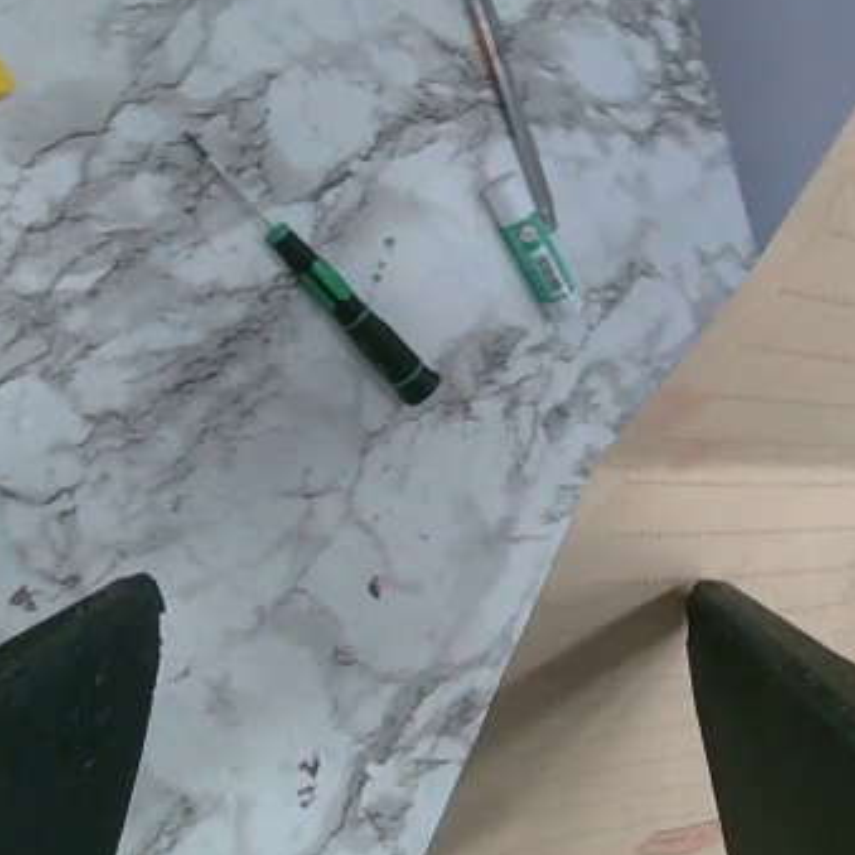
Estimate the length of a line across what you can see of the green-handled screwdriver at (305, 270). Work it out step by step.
Actual span ≈ 12.4 cm
Edge pixels: (217, 179), (427, 394)
Span in pixels = √((427 - 217)² + (394 - 179)²) = 301 px
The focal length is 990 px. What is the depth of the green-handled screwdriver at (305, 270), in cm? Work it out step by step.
Depth = focal length × actual span / span in pixels = 990 × 12.4 / 301 = 40.8 cm
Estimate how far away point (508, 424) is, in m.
0.51
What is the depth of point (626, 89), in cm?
61.9
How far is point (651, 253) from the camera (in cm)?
62.5
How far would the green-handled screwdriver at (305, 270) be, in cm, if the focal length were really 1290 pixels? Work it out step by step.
Depth = focal length × actual span / span in pixels = 1290 × 12.4 / 301 = 53.1 cm
